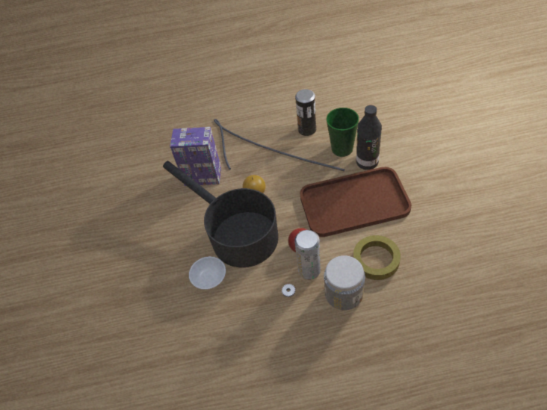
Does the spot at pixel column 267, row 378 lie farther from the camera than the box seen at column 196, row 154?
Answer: no
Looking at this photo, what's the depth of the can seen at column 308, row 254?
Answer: approximately 1.11 m
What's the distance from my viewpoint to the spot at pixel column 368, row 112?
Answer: approximately 1.25 m
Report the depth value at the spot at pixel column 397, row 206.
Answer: approximately 1.30 m
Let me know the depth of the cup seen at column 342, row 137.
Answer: approximately 1.35 m
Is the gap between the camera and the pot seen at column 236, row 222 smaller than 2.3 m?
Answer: yes
